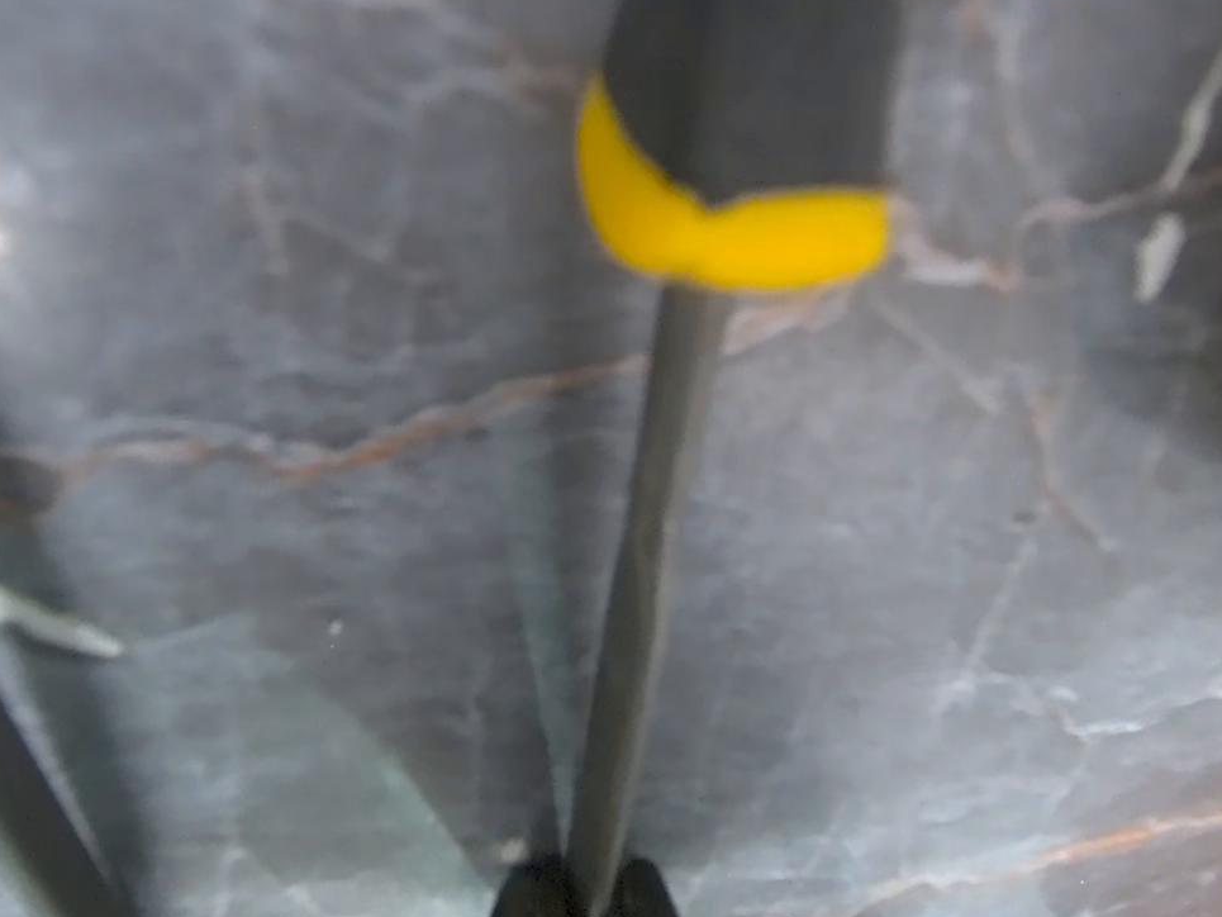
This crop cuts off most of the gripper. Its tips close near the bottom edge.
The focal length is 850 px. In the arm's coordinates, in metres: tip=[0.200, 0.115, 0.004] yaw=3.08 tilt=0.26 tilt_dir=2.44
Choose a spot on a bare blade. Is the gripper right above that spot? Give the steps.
Bare blade: at (693, 316)
Where the gripper would land: (580, 885)
Error right in the image ≈ 0.007 m
Error up in the image ≈ 0.071 m
Image right, in the arm's axes = (cos(yaw), sin(yaw)) = (cos(3.08), sin(3.08)) = (-0.998, 0.062)
Image up, in the arm's axes = (-sin(yaw), cos(yaw)) = (-0.062, -0.998)
Move = error right × image right + error up × image up = 0.007 × (-0.998, 0.062) + 0.071 × (-0.062, -0.998) = (-0.011, -0.070) m
Goal = tip + move = (0.200, 0.115) + (-0.011, -0.070) = (0.189, 0.045) m
Distance to move = √((-0.011)² + (-0.070)²) = 0.071 m
Lined up (within 0.02 m)? 0.071 ≥ 0.02, so no
